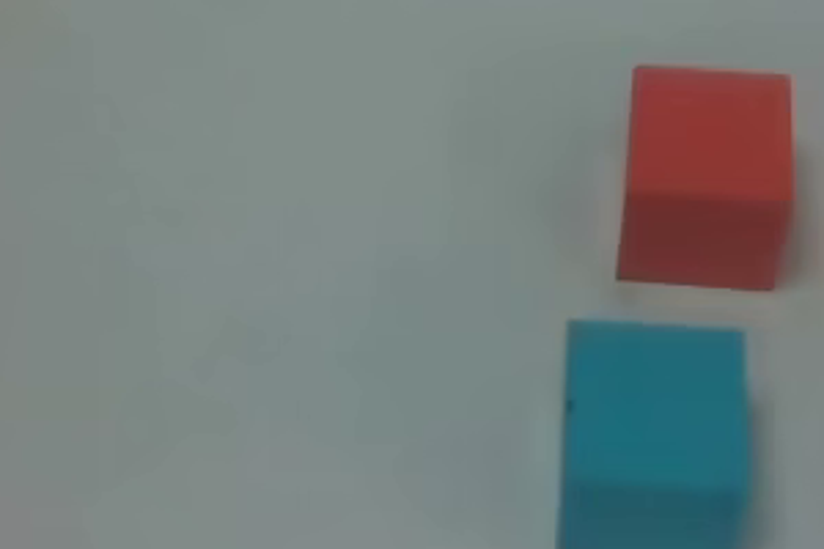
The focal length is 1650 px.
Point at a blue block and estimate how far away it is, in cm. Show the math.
Pixel: (657, 426)
Opposite edges: (563, 438), (749, 447)
Size in pixels = √((749 − 563)² + (447 − 438)²) = 186 px
Physical size ≈ 3.9 cm
Depth = focal length × physical size / size in pixels = 1650 × 3.9 / 186 = 34.6 cm
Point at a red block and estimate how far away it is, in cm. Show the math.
Pixel: (712, 138)
Opposite edges: (701, 283), (718, 73)
Size in pixels = √((718 − 701)² + (283 − 73)²) = 211 px
Physical size ≈ 5.2 cm
Depth = focal length × physical size / size in pixels = 1650 × 5.2 / 211 = 40.7 cm
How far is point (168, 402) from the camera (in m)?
0.396
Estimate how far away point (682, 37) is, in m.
0.468
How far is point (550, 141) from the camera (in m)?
0.445
